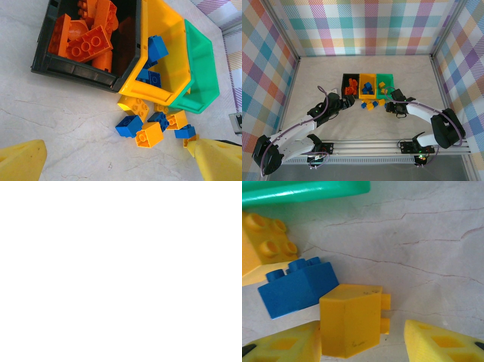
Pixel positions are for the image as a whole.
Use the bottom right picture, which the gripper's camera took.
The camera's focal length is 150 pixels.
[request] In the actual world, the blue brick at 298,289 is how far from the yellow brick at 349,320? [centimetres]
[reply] They're about 3.1cm apart.
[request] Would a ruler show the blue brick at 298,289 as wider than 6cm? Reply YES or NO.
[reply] NO
